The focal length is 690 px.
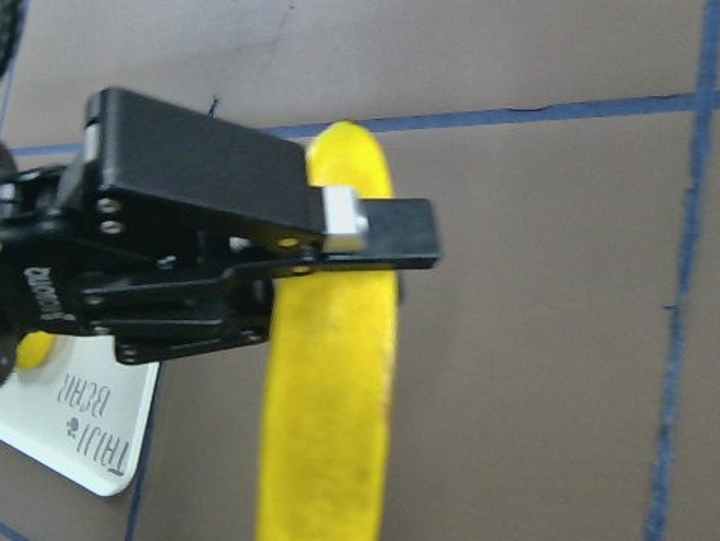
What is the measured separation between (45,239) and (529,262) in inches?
11.56

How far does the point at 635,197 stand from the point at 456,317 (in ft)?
0.413

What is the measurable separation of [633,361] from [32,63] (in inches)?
30.79

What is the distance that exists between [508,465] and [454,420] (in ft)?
0.137

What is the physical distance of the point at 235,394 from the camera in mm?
540

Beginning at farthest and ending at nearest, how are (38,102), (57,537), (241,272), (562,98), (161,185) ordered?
1. (38,102)
2. (57,537)
3. (562,98)
4. (241,272)
5. (161,185)

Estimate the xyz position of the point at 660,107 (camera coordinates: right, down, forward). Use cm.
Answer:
(16.5, -9.0, 38.5)

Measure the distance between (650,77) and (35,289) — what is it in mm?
339

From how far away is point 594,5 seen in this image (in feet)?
1.369

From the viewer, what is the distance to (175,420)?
57.5 centimetres

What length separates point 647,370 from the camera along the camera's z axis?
36.8 centimetres

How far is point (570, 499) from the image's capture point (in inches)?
14.94

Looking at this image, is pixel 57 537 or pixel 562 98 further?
pixel 57 537

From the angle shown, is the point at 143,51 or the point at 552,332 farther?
the point at 143,51

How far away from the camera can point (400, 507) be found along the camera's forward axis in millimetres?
439

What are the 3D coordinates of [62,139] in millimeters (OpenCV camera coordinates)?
(-332, -147, 763)

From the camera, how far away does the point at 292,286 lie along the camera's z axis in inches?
8.27

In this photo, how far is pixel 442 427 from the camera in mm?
431

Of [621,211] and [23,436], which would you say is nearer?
[621,211]

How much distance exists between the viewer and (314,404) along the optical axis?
204 mm

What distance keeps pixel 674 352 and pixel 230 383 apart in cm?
32.4

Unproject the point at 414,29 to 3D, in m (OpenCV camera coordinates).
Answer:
(0.039, -0.174, 0.496)

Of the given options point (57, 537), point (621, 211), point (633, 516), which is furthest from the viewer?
point (57, 537)
